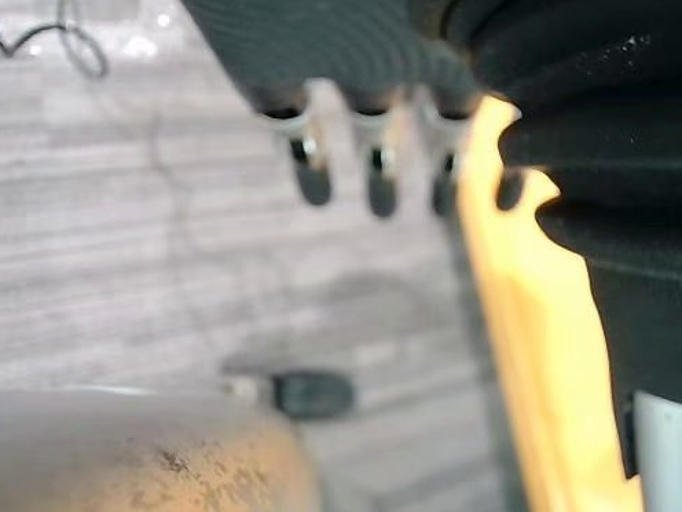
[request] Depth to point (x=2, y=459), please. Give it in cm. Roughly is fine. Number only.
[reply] 10
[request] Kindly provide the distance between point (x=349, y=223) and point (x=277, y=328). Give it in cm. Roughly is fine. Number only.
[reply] 18
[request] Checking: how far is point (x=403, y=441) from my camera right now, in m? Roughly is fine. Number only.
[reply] 0.54
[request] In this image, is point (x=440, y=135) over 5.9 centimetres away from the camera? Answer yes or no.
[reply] yes
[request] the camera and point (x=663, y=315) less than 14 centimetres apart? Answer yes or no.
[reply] yes
